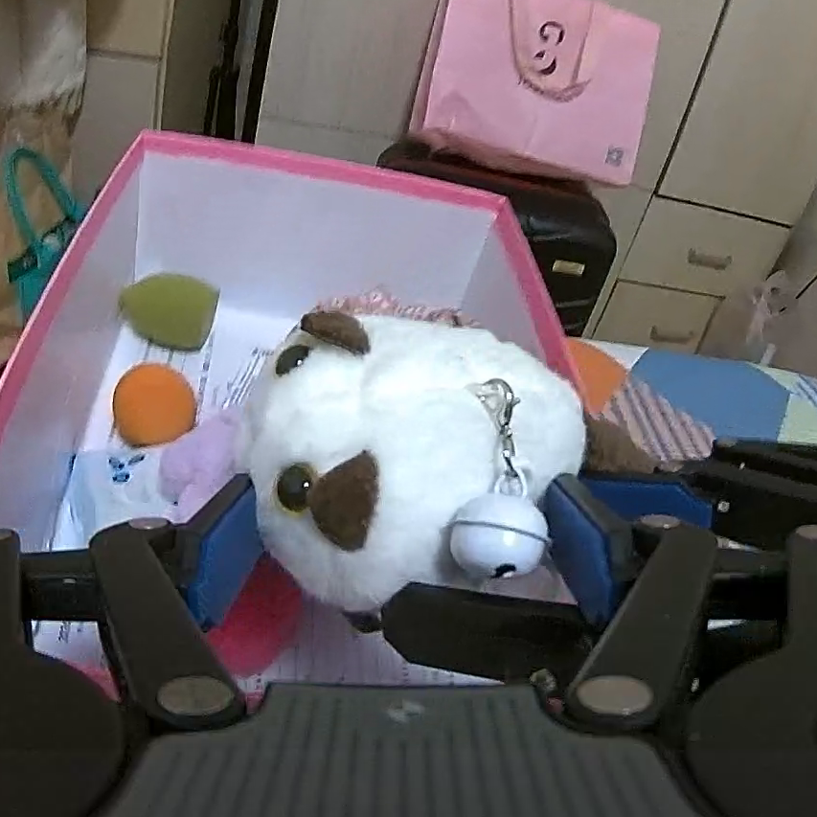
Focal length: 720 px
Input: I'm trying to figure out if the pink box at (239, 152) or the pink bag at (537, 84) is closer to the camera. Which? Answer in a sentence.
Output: The pink box is closest.
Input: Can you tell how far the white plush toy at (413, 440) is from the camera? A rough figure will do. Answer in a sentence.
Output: The white plush toy at (413, 440) sits about 0.14 m away.
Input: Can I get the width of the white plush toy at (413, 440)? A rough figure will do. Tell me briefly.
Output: About 0.07 m across.
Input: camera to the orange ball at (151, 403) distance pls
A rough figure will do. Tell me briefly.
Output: 0.31 m.
